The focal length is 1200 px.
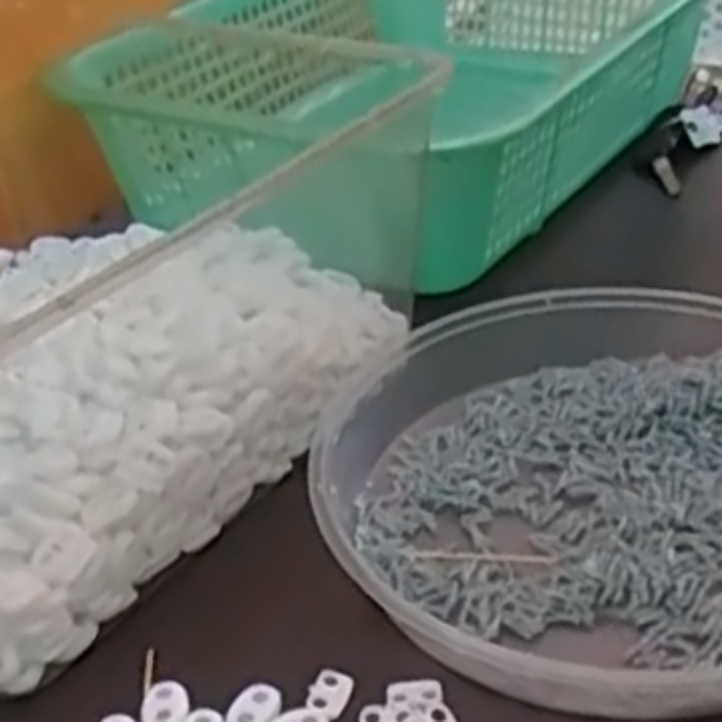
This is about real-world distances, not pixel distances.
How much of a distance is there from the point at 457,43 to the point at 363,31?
0.253ft

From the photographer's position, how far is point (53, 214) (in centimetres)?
74.1

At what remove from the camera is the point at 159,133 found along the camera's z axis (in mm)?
667

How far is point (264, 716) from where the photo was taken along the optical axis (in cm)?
39.6

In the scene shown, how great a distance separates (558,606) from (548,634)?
11 mm

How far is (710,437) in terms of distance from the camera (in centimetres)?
49.6

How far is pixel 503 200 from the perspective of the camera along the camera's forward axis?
24.72 inches

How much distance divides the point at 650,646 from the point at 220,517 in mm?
178

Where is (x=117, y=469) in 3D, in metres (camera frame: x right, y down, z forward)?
(-0.089, 0.040, 0.441)

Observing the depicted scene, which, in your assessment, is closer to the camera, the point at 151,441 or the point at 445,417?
the point at 151,441

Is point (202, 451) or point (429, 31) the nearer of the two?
point (202, 451)

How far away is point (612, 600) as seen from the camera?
42.7 centimetres

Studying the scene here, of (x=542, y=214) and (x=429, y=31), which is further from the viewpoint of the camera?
(x=429, y=31)

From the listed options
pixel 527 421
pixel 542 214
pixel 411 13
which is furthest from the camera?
pixel 411 13

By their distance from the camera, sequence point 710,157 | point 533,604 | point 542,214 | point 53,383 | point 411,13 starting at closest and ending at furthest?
point 533,604 → point 53,383 → point 542,214 → point 710,157 → point 411,13

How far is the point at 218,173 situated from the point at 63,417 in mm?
243

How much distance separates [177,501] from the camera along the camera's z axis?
1.483ft

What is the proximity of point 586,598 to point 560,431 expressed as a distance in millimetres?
105

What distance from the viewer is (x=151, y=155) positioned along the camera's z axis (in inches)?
26.95

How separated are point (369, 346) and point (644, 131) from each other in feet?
1.003

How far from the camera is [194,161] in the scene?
26.35 inches

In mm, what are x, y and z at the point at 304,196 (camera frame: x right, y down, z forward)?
(-27, -80, 592)

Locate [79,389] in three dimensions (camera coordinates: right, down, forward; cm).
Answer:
(-11.0, 1.1, 47.2)
